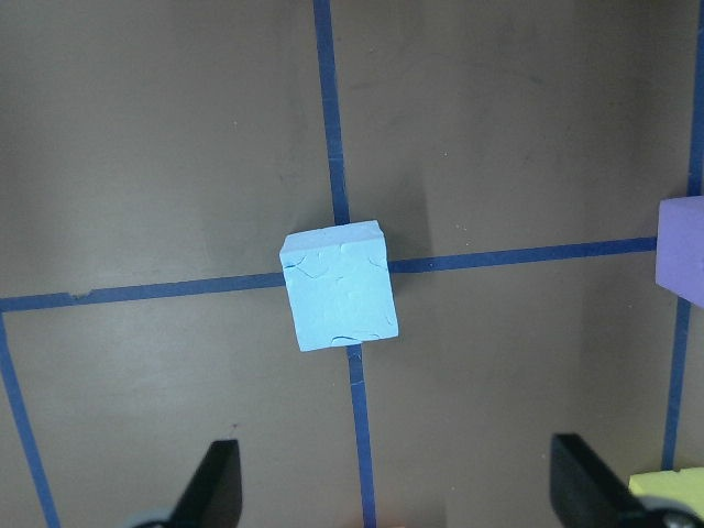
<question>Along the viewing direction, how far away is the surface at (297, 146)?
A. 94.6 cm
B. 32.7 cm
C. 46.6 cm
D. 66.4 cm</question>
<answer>B</answer>
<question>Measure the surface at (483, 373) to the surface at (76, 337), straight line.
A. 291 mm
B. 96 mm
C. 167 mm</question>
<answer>A</answer>
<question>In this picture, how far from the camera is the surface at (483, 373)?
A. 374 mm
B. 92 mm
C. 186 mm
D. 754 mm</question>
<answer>A</answer>
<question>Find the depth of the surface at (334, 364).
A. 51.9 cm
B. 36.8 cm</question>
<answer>B</answer>
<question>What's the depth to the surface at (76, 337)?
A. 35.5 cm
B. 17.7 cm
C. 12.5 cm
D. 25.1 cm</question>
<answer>A</answer>
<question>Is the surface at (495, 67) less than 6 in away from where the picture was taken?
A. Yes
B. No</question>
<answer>B</answer>
